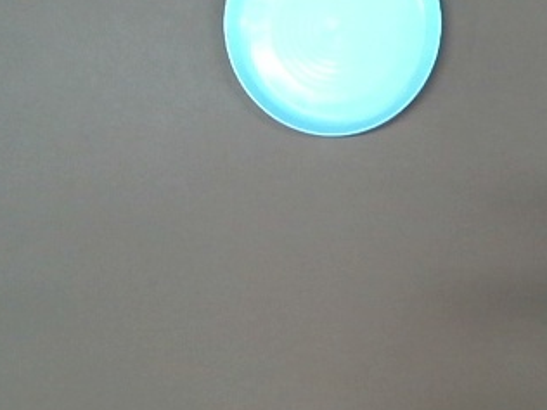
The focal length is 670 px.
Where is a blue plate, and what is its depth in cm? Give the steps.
Pixel: (331, 21)
Edge pixels: (224, 24), (440, 24)
Apparent span = 440 - 224 = 216 px
Real span ≈ 18.4 cm
Depth = focal length · real span / apparent span = 670 · 18.4 / 216 = 57.1 cm
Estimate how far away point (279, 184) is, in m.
0.61
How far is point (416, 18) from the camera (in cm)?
57.1
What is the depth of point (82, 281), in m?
0.63
